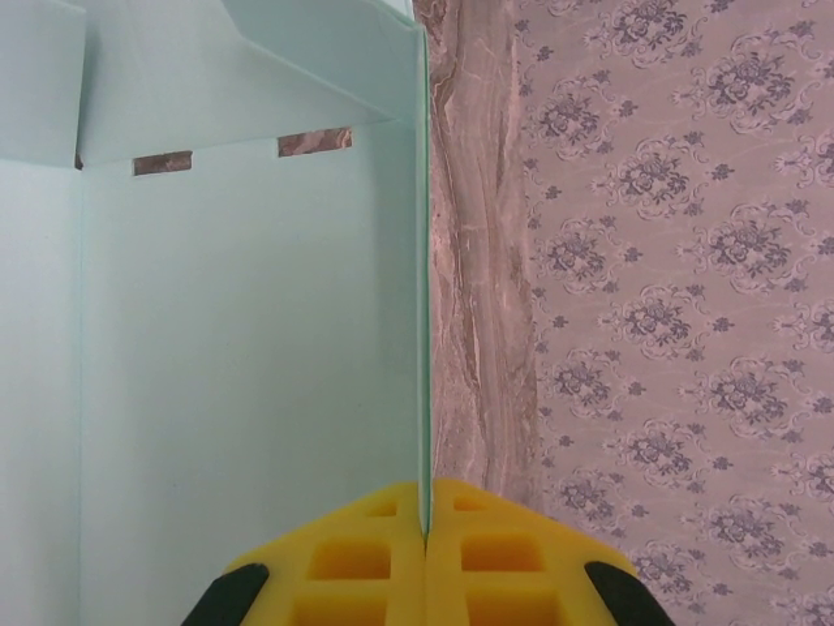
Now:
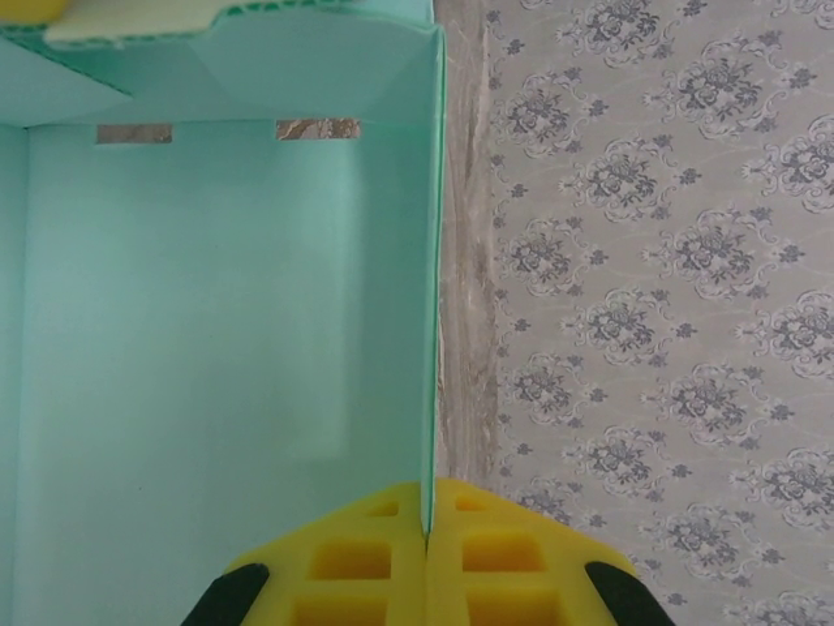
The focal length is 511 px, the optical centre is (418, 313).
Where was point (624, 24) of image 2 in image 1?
[651, 24]
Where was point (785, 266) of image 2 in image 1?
[824, 258]
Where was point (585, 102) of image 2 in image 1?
[615, 103]
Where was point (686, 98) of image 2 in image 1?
[716, 94]
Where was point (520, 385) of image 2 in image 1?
[560, 379]
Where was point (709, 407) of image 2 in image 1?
[749, 400]
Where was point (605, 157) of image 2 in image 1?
[636, 156]
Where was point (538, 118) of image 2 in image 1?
[569, 121]
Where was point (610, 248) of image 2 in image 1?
[644, 245]
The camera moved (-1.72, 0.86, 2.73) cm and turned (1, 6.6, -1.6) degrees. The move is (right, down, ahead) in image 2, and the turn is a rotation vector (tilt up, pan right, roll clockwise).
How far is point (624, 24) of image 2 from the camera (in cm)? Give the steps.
Match in image 1: (651, 24)
Lens distortion: small
Corrected for the turn = (651, 24) rotated by (-1, -6.6, 1.6) degrees = (589, 54)
Disparity in x = 589 - 624 = -35 px
Pixels from centre = 589 - 418 = 171 px
Depth = (focal length · move right - pixels from centre · move ahead) / disparity = (511 · (-1.72) - 171 · 2.73) / (-35) = (-878.92 - 466.83) / (-35) = -1345.75 / (-35) = 38.5 cm
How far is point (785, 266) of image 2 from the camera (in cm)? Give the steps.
Match in image 1: (824, 258)
Lens distortion: small
Corrected for the turn = (824, 258) rotated by (-1, -6.6, 1.6) degrees = (736, 281)
Disparity in x = 736 - 785 = -49 px
Pixels from centre = 736 - 418 = 318 px
Depth = (focal length · move right - pixels from centre · move ahead) / disparity = (511 · (-1.72) - 318 · 2.73) / (-49) = (-878.92 - 868.14) / (-49) = -1747.06 / (-49) = 35.7 cm
